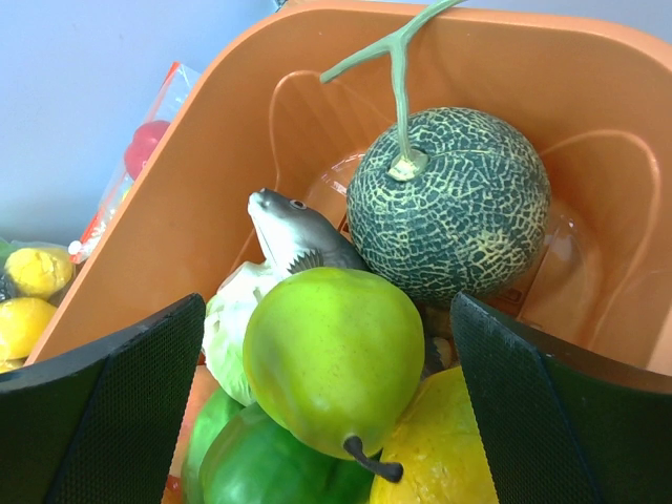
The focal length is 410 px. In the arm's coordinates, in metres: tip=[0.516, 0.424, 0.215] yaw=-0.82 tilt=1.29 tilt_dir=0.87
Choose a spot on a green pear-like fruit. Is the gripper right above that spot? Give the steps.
Green pear-like fruit: pixel (334, 341)
Going straight down, the gripper lands at: (328, 305)
Offset right in the image ≈ 0.005 m
Offset up in the image ≈ -0.015 m
Image right, in the arm's axes = (cos(yaw), sin(yaw)) = (cos(-0.82), sin(-0.82)) = (0.682, -0.731)
Image up, in the arm's axes = (-sin(yaw), cos(yaw)) = (0.731, 0.682)
Move = offset right · image right + offset up · image up = 0.005 · (0.682, -0.731) + (-0.015) · (0.731, 0.682) = (-0.008, -0.014) m
Goal = tip + move = (0.516, 0.424) + (-0.008, -0.014) = (0.508, 0.410) m
Distance to move = √((-0.008)² + (-0.014)²) = 0.016 m
Lined up (within 0.02 m)? 0.016 < 0.02, so yes
